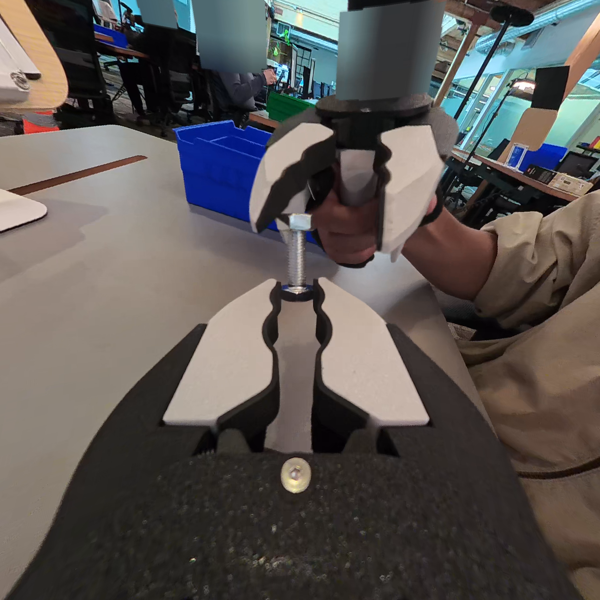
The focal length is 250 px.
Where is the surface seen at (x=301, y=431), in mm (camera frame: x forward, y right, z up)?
(191, 1, -100)

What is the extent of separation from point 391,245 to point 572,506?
30.2 centimetres

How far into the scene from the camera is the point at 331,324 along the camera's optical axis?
0.307 feet

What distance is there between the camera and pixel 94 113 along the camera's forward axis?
2.54 metres

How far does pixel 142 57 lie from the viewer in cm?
255.0

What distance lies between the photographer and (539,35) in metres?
4.21

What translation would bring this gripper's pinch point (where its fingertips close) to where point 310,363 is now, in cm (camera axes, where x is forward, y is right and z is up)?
(9.6, 1.1, -7.0)

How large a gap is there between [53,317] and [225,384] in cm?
22.7

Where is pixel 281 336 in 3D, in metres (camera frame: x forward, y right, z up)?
(0.256, -0.019, -0.037)

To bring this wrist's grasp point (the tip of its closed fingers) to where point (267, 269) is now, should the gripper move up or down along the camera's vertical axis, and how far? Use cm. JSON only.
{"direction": "up", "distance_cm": 3.1}

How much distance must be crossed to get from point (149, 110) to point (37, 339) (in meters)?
4.34

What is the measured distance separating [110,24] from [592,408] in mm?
4654

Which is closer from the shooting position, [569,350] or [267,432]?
[267,432]

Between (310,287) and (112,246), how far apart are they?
0.28m

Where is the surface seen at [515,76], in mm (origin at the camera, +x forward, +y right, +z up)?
(4605, 3942, 4091)

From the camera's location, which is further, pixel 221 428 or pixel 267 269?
pixel 267 269

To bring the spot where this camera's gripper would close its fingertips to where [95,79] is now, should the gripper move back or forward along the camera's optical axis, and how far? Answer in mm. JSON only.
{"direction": "forward", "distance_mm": 1917}

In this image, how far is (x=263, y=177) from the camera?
12.0 cm

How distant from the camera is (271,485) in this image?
48mm

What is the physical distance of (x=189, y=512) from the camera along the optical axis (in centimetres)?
4.4

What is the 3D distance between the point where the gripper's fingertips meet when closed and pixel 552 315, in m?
0.31

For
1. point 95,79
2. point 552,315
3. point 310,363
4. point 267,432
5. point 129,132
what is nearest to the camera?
point 267,432

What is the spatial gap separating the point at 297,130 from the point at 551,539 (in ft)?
1.24

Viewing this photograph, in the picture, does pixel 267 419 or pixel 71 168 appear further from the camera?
pixel 71 168

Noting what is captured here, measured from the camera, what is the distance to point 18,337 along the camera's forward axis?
188 millimetres

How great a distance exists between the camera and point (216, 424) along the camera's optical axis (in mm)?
62

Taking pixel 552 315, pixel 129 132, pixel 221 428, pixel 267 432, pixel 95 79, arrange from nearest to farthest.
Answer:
pixel 221 428, pixel 267 432, pixel 552 315, pixel 129 132, pixel 95 79
